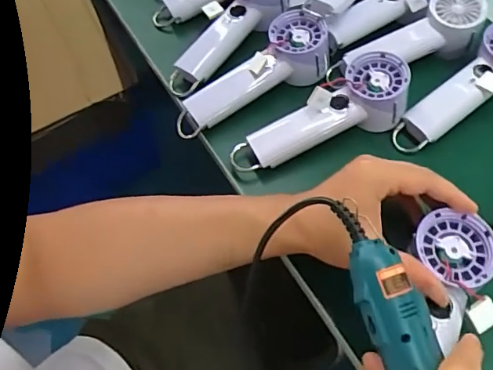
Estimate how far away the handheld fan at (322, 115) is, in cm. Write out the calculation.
Edges: (239, 173), (399, 57)
Real size ~ 20.0 cm
Apparent size = sqrt((399 - 239)**2 + (173 - 57)**2) = 198 px
Focal length ~ 480 px
Depth = focal length * real size / apparent size = 480 * 20.0 / 198 = 48.5 cm
